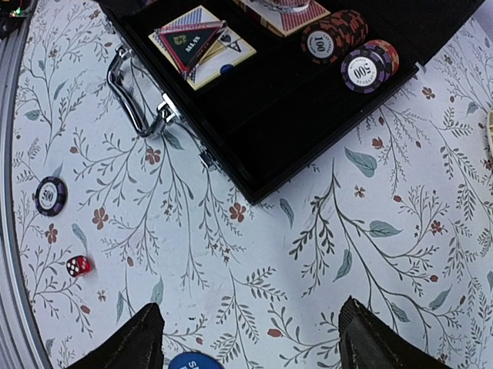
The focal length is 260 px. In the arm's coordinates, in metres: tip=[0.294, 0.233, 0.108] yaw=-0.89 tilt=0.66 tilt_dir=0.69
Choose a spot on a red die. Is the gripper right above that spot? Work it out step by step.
Red die: at (78, 265)
Where the gripper would land: (252, 279)
Gap right in the image ~ -0.145 m
Gap up in the image ~ 0.005 m
Image right, in the arm's axes = (cos(yaw), sin(yaw)) = (cos(-0.89), sin(-0.89)) = (0.629, -0.777)
Image up, in the arm's axes = (-sin(yaw), cos(yaw)) = (0.777, 0.629)
Move = gap right * image right + gap up * image up = -0.145 * (0.629, -0.777) + 0.005 * (0.777, 0.629) = (-0.087, 0.116) m
New position = tip + move = (0.294, 0.233) + (-0.087, 0.116) = (0.207, 0.349) m
Length of the move = sqrt((-0.087)**2 + 0.116**2) = 0.145 m
Lined up (within 0.02 m)? 0.145 >= 0.02, so no
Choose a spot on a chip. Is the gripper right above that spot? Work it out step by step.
Chip: at (50, 197)
Where the gripper would land: (252, 279)
Gap right in the image ~ -0.192 m
Gap up in the image ~ 0.064 m
Image right, in the arm's axes = (cos(yaw), sin(yaw)) = (cos(-0.89), sin(-0.89)) = (0.629, -0.777)
Image up, in the arm's axes = (-sin(yaw), cos(yaw)) = (0.777, 0.629)
Move = gap right * image right + gap up * image up = -0.192 * (0.629, -0.777) + 0.064 * (0.777, 0.629) = (-0.071, 0.189) m
New position = tip + move = (0.294, 0.233) + (-0.071, 0.189) = (0.223, 0.422) m
Length of the move = sqrt((-0.071)**2 + 0.189**2) = 0.202 m
Lined up (within 0.02 m)? 0.202 >= 0.02, so no
